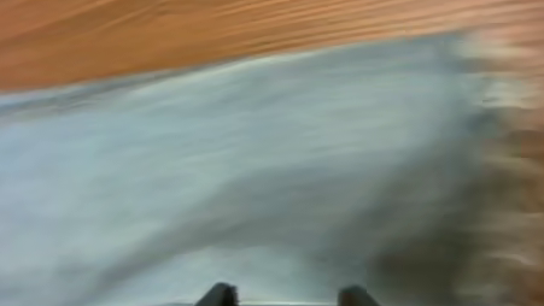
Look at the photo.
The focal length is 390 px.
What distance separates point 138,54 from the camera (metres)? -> 0.262m or so.
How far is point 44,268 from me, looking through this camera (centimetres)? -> Looks like 32.2cm.
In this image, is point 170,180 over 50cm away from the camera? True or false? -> false
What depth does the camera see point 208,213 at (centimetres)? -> Depth: 24.4cm.
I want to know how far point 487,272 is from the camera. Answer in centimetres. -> It's about 17.7cm away.
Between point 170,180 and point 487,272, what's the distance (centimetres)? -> Estimated: 18.7cm.
